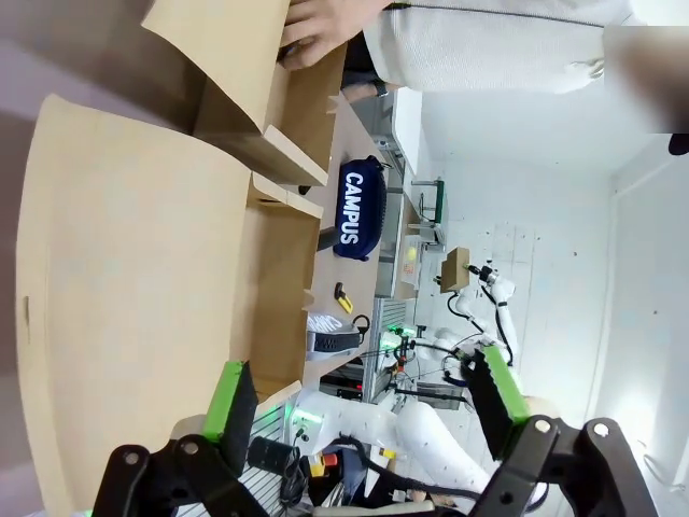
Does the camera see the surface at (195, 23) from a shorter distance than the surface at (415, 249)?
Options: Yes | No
Yes
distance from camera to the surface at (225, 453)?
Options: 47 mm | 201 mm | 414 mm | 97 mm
97 mm
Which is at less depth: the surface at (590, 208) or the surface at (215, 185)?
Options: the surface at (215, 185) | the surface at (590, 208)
the surface at (215, 185)
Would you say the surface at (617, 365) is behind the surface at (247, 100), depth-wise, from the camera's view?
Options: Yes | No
Yes
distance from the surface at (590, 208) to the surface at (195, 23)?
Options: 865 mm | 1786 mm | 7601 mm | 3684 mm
3684 mm
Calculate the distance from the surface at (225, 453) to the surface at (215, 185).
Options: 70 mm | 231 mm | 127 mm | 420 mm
231 mm
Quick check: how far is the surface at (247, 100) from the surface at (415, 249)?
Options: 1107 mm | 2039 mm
2039 mm
